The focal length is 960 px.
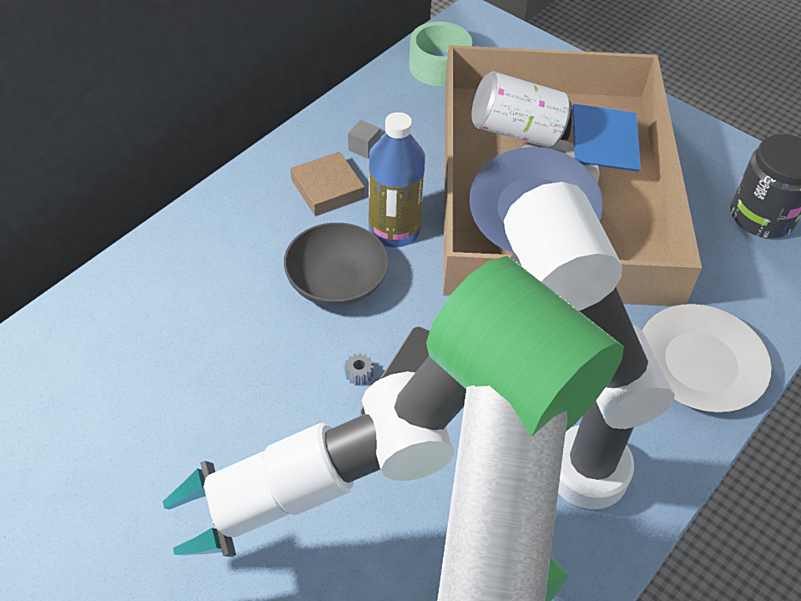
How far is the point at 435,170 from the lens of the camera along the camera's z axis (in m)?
1.325

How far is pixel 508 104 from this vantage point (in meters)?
1.210

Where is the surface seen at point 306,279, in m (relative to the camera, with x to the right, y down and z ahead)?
(-0.116, -0.026, 1.191)

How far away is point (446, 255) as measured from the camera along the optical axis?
3.753ft

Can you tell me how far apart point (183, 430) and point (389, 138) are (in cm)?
40.7

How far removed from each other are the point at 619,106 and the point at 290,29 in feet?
1.629

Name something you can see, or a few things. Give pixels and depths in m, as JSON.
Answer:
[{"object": "bottle", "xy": [395, 184], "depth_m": 1.146}, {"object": "tile", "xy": [606, 138], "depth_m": 1.283}]

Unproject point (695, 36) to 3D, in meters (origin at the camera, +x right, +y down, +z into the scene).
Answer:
(0.830, -0.743, 2.704)

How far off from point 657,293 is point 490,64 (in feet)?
1.448

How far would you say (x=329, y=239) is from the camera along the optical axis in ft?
3.985

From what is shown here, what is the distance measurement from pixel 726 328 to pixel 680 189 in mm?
187

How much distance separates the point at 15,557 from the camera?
96.4 cm

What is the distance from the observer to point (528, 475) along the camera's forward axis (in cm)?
47.0

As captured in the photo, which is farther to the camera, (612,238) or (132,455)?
(612,238)

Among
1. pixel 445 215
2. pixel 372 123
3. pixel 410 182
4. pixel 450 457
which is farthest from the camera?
pixel 372 123

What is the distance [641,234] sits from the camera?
1258 millimetres

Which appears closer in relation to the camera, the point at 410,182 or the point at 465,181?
the point at 410,182

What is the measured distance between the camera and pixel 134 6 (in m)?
1.152
